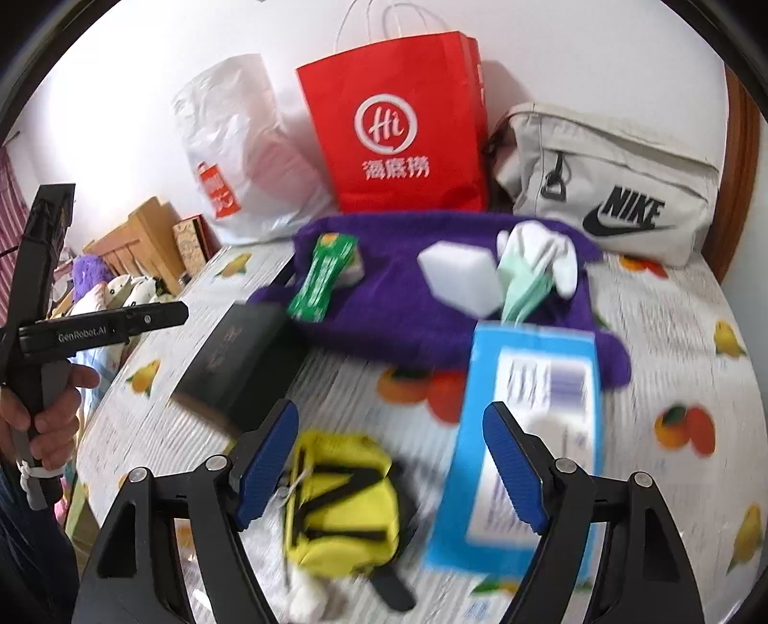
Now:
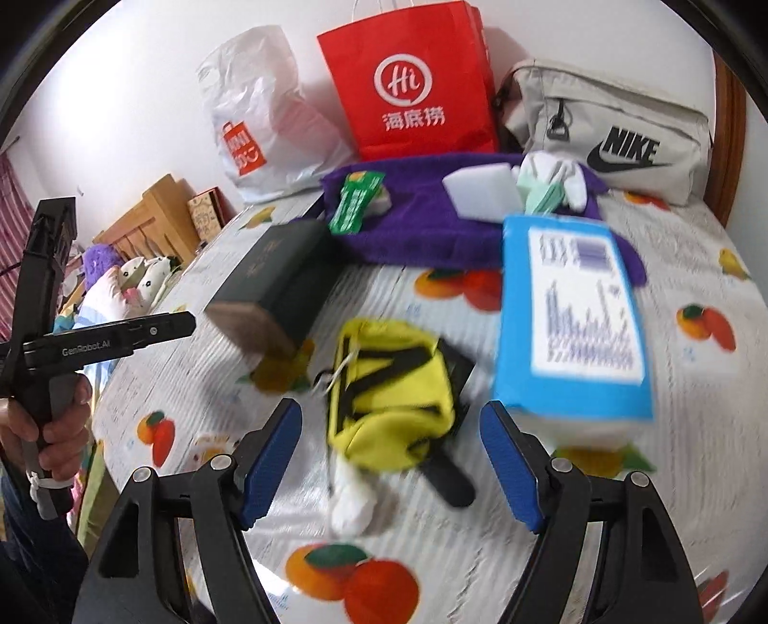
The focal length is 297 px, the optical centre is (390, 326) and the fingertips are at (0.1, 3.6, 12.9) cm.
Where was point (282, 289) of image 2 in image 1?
[240, 389]
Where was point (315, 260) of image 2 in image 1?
[276, 349]
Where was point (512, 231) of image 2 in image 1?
[481, 353]
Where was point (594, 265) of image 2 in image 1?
[565, 405]
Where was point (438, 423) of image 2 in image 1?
[383, 550]
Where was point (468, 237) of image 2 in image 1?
[436, 342]
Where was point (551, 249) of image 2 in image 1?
[520, 384]
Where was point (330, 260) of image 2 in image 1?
[293, 344]
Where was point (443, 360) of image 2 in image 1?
[394, 485]
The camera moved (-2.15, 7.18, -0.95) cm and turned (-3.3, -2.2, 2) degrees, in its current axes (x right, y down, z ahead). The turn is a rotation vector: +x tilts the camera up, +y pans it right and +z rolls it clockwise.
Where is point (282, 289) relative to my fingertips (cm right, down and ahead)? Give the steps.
In image 1: (240, 389)
Lens distortion: too large to triangulate
Depth ≈ 21.7 cm
Right of the camera ≈ -8.4 cm
Down from the camera ≈ -2.9 cm
Offset = (right, down, depth) - fingertips = (-8.4, -2.9, 21.7) - (0.1, 3.6, 12.9) = (-8.5, -6.5, 8.8) cm
Between the fingers? no
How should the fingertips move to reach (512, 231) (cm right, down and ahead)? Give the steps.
In image 1: (481, 353)
Lens distortion: too large to triangulate
Depth ≈ 18.9 cm
Right of the camera ≈ 8.7 cm
Down from the camera ≈ -6.8 cm
Offset = (right, down, depth) - fingertips = (8.7, -6.8, 18.9) - (0.1, 3.6, 12.9) = (8.6, -10.4, 6.0) cm
Between the fingers? no
